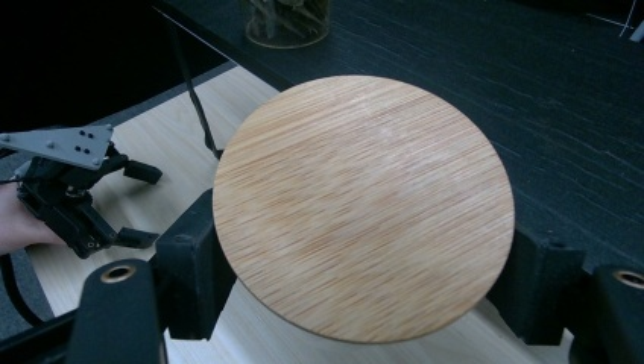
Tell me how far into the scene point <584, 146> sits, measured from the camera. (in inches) 6.5
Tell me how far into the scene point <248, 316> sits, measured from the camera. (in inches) 12.8
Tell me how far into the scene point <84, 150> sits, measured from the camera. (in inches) 11.7
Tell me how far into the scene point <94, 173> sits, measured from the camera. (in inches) 13.6
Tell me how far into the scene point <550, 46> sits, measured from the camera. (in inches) 8.8
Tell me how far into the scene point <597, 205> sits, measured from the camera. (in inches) 5.6
